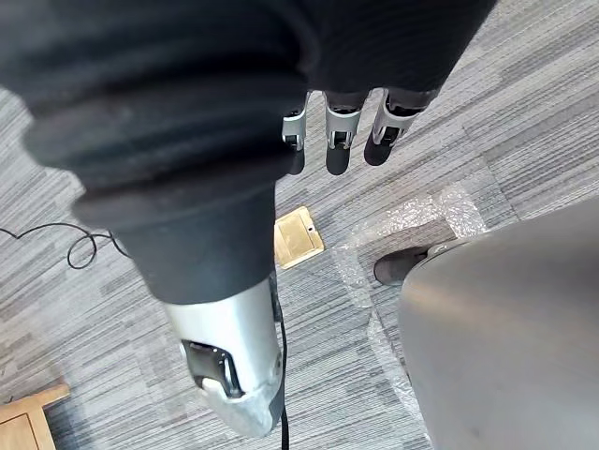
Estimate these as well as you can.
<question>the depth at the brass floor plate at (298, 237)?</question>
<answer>The depth is 0.650 meters.</answer>
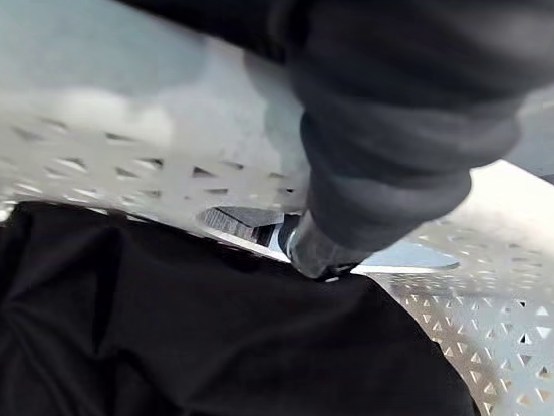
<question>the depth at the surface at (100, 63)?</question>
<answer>The depth is 0.064 meters.</answer>
